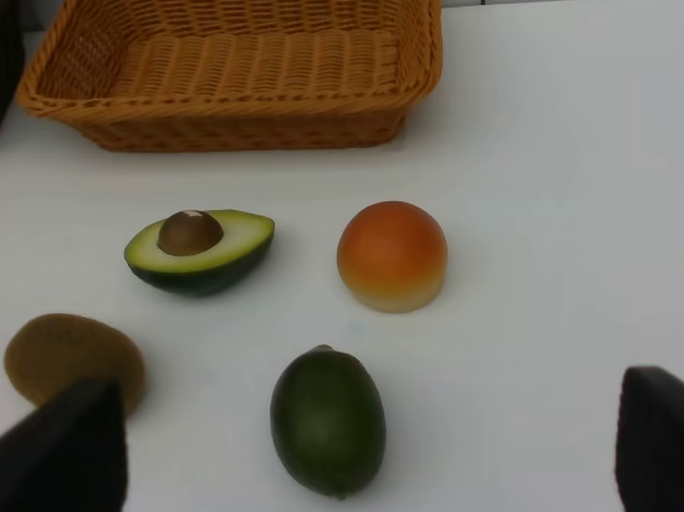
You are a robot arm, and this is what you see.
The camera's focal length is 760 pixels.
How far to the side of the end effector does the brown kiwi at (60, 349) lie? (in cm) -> left: 14.8
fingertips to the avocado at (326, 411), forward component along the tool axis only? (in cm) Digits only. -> 19.2
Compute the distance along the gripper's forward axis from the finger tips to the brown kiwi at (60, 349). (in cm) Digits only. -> 24.6
